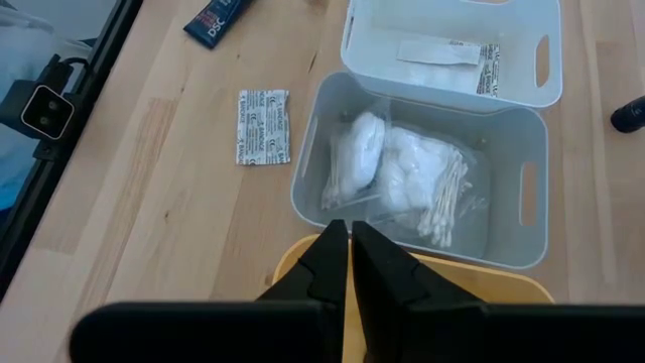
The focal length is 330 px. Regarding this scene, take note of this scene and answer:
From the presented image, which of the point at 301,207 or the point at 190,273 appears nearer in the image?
the point at 301,207

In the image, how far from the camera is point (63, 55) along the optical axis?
1.156ft

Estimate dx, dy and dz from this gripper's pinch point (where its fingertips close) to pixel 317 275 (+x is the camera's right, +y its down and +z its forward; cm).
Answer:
(-1.1, 0.1, -4.2)

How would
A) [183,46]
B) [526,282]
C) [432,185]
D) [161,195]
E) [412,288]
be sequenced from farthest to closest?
[183,46]
[161,195]
[432,185]
[526,282]
[412,288]

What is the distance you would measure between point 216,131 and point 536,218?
1.025 ft

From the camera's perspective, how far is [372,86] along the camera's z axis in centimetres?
29.1

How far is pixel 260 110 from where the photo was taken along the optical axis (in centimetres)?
36.2

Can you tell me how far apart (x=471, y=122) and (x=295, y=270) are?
291 mm

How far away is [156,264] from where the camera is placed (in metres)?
0.310

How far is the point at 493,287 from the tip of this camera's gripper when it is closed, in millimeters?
188

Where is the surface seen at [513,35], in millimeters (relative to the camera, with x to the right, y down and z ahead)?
(213, -159, 358)

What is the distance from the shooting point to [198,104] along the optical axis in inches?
14.40

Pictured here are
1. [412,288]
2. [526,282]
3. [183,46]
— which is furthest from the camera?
[183,46]

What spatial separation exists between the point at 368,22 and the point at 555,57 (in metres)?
0.198

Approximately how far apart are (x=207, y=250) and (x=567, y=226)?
358mm

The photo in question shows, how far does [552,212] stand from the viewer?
329 mm

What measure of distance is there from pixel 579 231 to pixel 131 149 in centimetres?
46.9

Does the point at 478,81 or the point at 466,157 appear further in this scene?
the point at 478,81

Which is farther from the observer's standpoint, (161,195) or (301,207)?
(161,195)

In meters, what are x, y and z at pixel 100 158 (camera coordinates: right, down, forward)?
(-0.235, -0.023, 0.345)

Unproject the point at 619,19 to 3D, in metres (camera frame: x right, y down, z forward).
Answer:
(0.373, -0.200, 0.406)

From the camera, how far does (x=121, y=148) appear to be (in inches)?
13.73

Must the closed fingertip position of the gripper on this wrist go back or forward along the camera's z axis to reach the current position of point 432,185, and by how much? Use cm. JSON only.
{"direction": "forward", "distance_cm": 16.8}

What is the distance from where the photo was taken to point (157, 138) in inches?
13.86

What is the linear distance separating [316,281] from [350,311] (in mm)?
251

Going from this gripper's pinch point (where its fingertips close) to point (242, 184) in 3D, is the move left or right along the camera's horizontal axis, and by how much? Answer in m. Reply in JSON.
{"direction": "left", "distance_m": 0.091}

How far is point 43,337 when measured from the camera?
290mm
